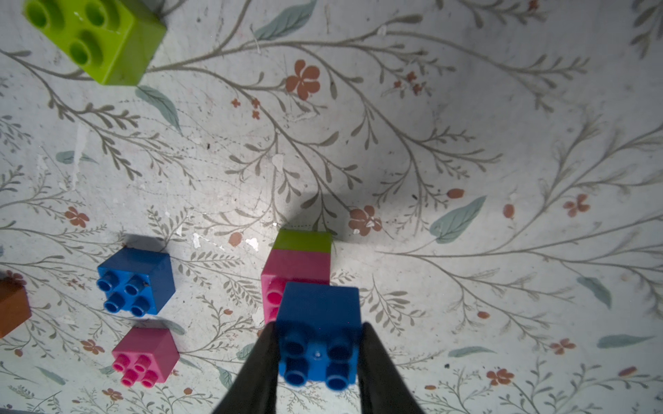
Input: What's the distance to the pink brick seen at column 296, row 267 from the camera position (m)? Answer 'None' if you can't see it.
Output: 0.114
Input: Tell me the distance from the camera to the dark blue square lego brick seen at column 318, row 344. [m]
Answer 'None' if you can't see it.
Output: 0.088
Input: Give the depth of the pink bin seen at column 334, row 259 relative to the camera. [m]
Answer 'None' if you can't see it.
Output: None
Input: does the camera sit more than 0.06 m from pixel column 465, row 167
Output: yes
